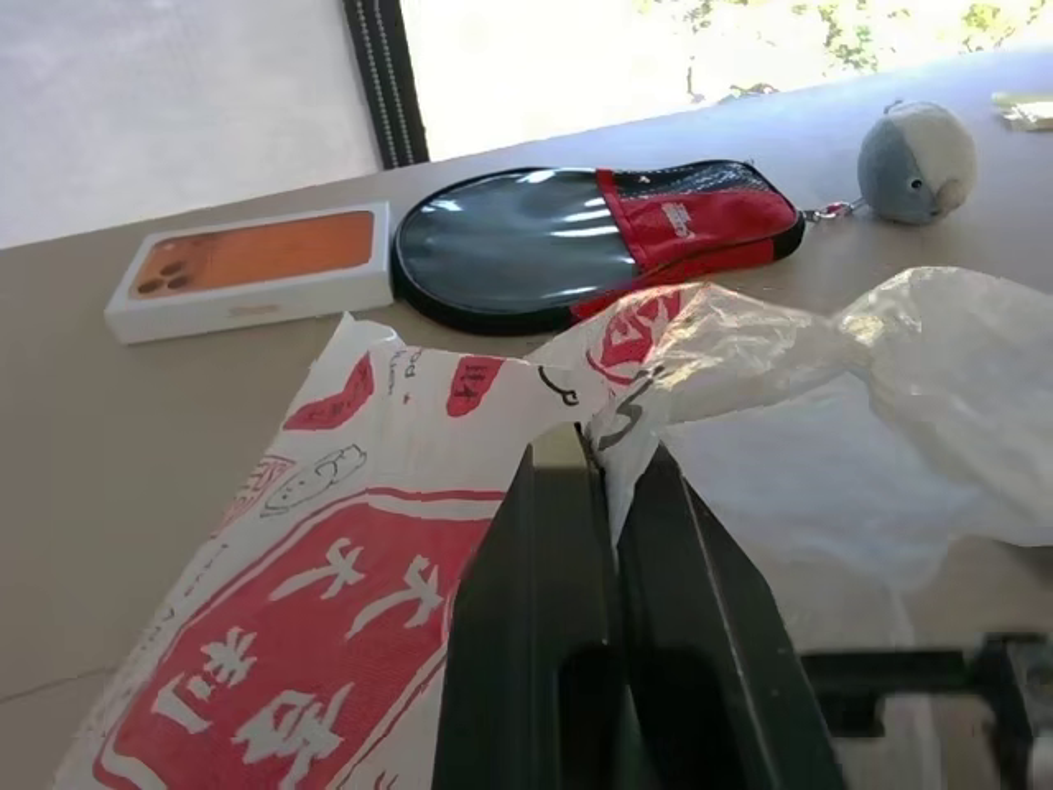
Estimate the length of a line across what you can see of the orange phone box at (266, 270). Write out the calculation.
True span: about 18.5 cm
Edge pixels: (114, 293), (389, 252)
Span in the image = sqrt((389 - 114)^2 + (293 - 252)^2) = 278 px
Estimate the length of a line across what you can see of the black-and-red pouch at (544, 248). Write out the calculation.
True span: about 26.6 cm
Edge pixels: (395, 268), (801, 214)
Span in the image = sqrt((801 - 395)^2 + (268 - 214)^2) = 410 px
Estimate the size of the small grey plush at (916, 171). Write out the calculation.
True span: about 7.4 cm
Edge pixels: (909, 225), (926, 103)
Span in the image = sqrt((926 - 909)^2 + (225 - 103)^2) = 123 px
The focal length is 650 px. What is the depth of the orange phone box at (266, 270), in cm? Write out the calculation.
Depth = focal length * true span / span in the image = 650 * 18.5 / 278 = 43.3 cm
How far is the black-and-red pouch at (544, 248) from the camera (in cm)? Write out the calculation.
Depth = focal length * true span / span in the image = 650 * 26.6 / 410 = 42.2 cm
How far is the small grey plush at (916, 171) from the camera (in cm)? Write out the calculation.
Depth = focal length * true span / span in the image = 650 * 7.4 / 123 = 39.1 cm
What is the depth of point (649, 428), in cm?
7.9
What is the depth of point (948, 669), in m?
0.138
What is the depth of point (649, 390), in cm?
8.5
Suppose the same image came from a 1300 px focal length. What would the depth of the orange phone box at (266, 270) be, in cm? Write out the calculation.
Depth = focal length * true span / span in the image = 1300 * 18.5 / 278 = 86.5 cm
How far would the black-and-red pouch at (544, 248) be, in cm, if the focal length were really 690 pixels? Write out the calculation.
Depth = focal length * true span / span in the image = 690 * 26.6 / 410 = 44.8 cm
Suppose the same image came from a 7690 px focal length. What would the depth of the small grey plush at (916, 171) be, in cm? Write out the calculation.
Depth = focal length * true span / span in the image = 7690 * 7.4 / 123 = 462.7 cm
